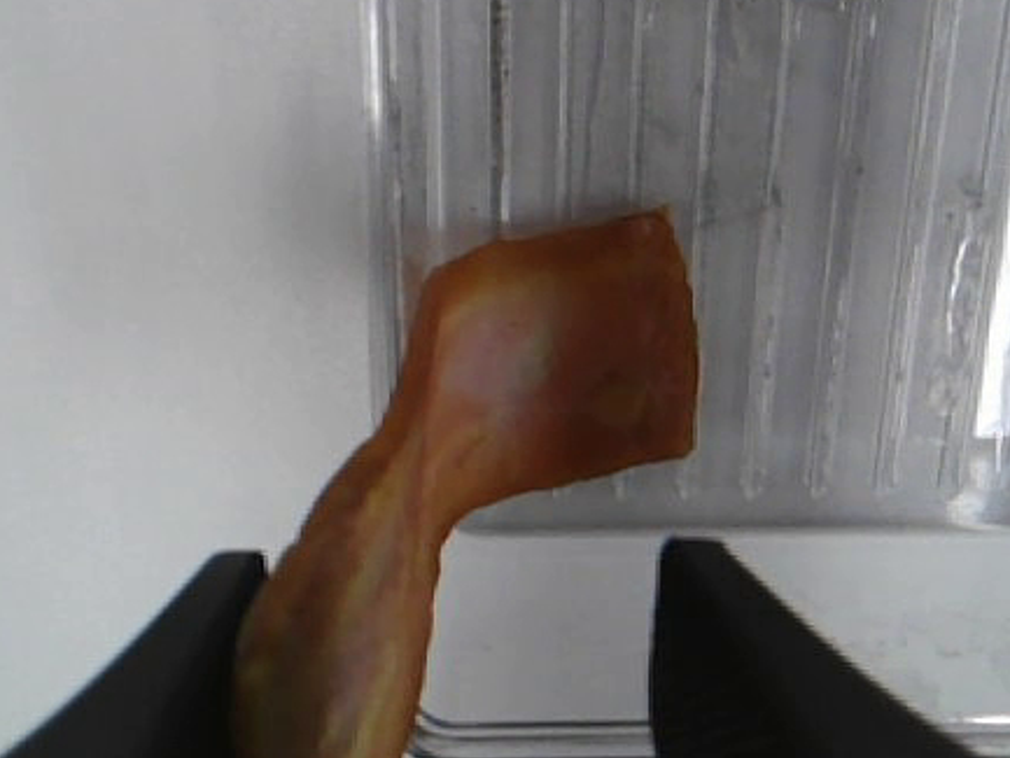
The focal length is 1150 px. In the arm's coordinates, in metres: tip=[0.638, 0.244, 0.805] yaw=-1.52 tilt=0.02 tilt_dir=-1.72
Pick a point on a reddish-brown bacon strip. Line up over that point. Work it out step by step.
Reddish-brown bacon strip: at (507, 385)
Spot straight below the gripper: (442, 393)
Gap right in the image: about 0.011 m
Gap up in the image: about -0.003 m
Image right, in the arm's axes = (cos(yaw), sin(yaw)) = (cos(-1.52), sin(-1.52)) = (0.051, -0.999)
Image up, in the arm's axes = (-sin(yaw), cos(yaw)) = (0.999, 0.051)
Move = gap right * image right + gap up * image up = 0.011 * (0.051, -0.999) + (-0.003) * (0.999, 0.051) = (-0.002, -0.011) m
Target = tip + move = (0.638, 0.244) + (-0.002, -0.011) = (0.636, 0.233) m
Distance to move = sqrt((-0.002)^2 + (-0.011)^2) = 0.011 m
Lined up before the move (within 0.02 m)? 0.011 < 0.02, so yes
